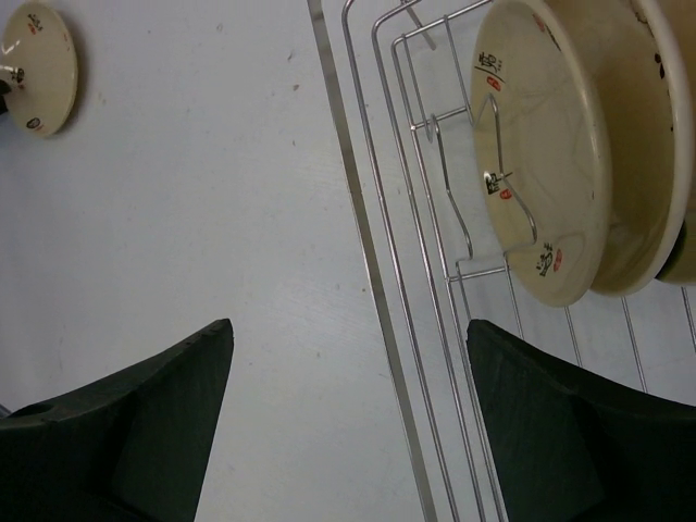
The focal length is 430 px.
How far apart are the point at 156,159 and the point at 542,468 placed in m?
0.455

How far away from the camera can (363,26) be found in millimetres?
331

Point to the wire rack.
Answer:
[399, 282]

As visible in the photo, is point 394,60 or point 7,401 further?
point 7,401

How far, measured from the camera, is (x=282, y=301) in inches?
15.11

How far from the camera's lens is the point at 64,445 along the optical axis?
6.3cm

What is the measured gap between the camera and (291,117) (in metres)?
0.366

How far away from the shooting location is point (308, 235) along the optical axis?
14.44 inches

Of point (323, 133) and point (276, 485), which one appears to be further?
point (276, 485)

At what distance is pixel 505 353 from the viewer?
112 millimetres

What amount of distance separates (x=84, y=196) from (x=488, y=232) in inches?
18.27

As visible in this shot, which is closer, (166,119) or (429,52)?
(429,52)

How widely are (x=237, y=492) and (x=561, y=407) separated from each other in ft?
1.402

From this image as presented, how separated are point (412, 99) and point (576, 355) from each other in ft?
0.698

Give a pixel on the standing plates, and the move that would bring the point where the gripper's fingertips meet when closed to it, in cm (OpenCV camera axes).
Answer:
(544, 163), offset (10.5, -7.7, 8.0)

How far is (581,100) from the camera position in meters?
0.146

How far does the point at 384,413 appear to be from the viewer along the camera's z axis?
34.6 centimetres

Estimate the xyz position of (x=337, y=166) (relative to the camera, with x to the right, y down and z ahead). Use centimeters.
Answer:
(-1.3, -7.9, 35.0)

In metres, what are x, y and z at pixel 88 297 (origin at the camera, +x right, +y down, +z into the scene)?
(-0.320, 0.041, 0.512)
